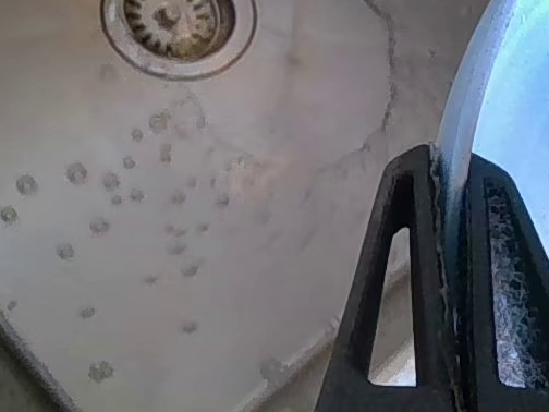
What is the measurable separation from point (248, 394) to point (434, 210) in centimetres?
41.7

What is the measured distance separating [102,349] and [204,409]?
82 millimetres

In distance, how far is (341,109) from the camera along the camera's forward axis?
0.593 meters

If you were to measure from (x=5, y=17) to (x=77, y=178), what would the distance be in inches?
5.72

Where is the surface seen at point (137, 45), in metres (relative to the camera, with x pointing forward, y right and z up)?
(0.595, -0.109, 0.131)

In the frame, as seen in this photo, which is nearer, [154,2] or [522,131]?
[522,131]

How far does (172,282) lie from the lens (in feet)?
1.749

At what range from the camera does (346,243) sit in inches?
21.83

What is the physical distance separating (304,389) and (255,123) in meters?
0.217

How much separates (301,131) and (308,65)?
0.202 ft

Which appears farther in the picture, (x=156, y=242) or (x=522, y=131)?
(x=156, y=242)

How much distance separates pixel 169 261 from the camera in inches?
21.19

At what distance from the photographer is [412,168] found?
0.402ft

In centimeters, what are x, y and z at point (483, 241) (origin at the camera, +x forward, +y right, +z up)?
(10.6, 3.2, -0.5)

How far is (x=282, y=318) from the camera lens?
530 millimetres

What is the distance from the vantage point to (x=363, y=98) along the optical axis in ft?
1.964

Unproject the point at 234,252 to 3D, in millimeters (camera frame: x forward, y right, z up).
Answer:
(545, -28, -35)

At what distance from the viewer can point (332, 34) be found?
0.615m

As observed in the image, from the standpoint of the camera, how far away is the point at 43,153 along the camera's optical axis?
557 millimetres

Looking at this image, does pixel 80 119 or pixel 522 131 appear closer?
pixel 522 131

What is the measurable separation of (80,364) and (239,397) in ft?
0.363
